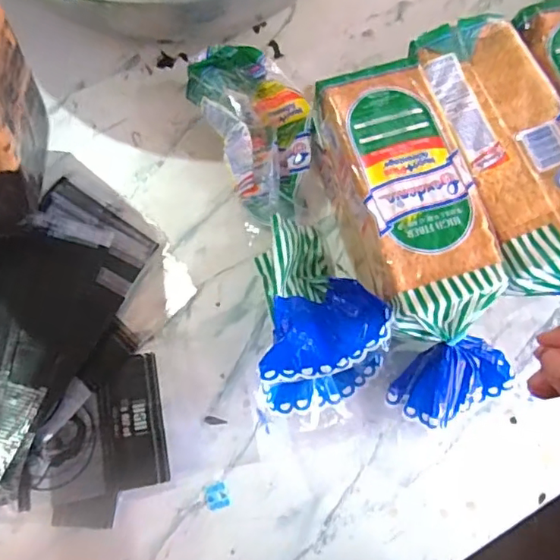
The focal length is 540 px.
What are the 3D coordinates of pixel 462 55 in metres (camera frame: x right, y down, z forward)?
(0.188, -0.231, 0.549)

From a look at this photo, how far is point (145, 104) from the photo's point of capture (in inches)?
25.58

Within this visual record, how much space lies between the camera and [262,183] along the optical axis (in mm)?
587

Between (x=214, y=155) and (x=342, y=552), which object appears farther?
(x=214, y=155)

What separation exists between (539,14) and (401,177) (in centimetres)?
25.1

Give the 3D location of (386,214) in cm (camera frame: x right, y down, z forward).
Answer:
(9.9, -6.1, 50.0)

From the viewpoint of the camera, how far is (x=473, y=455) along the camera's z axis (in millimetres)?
541

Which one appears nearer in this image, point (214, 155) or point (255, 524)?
point (255, 524)

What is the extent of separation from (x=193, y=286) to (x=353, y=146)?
0.740 ft

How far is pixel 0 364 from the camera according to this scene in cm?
53.8

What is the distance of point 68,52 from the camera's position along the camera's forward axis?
654 millimetres

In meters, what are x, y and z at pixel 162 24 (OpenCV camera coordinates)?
(-0.148, -0.321, 0.670)

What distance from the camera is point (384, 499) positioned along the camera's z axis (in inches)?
20.82

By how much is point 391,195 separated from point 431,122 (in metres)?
0.090

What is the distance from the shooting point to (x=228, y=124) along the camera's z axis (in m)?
0.595

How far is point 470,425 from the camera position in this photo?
546 millimetres

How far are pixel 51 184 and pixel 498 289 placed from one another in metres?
0.480

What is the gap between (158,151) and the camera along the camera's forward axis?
2.060 feet

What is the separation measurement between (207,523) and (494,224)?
1.289 feet

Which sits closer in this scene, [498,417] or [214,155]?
[498,417]

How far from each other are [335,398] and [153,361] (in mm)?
188
